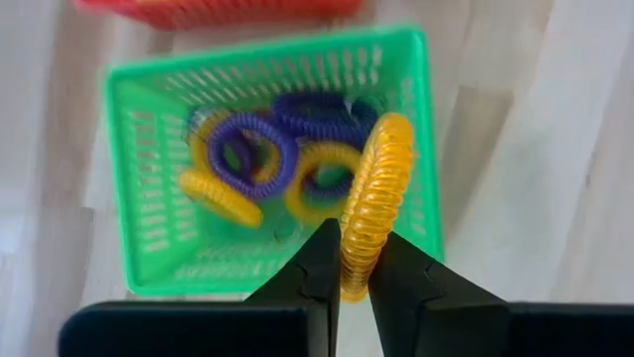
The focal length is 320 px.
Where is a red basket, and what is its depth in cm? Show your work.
Position in the image: (179, 15)
Edge pixels: (120, 14), (351, 14)
Apparent size = 351 - 120 = 231 px
Actual size ≈ 12.7 cm
Depth = focal length * actual size / apparent size = 320 * 12.7 / 231 = 17.6 cm
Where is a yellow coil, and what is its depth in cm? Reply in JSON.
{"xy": [381, 178], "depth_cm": 8.2}
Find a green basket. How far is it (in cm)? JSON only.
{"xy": [192, 254], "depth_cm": 19.2}
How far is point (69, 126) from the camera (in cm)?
21.7
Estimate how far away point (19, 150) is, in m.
0.222
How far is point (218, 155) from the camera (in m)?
0.172
